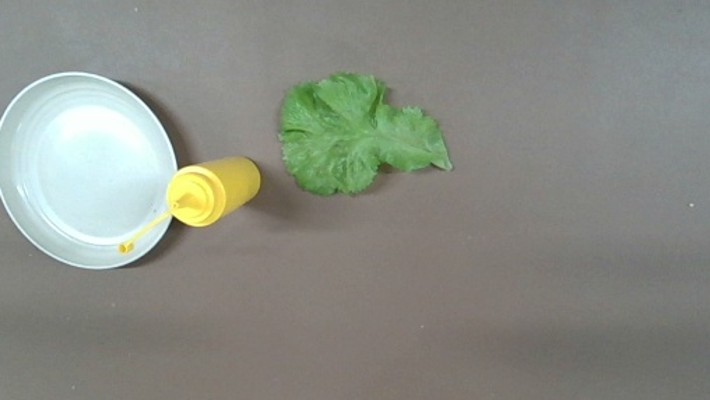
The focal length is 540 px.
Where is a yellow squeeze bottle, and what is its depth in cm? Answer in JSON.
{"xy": [211, 193], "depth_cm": 41.2}
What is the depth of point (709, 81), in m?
0.48
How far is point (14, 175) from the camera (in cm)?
56.3
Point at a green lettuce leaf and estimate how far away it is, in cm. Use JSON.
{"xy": [358, 133], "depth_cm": 51.7}
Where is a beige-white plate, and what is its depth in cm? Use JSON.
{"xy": [80, 169], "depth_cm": 56.6}
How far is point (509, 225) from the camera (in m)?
0.54
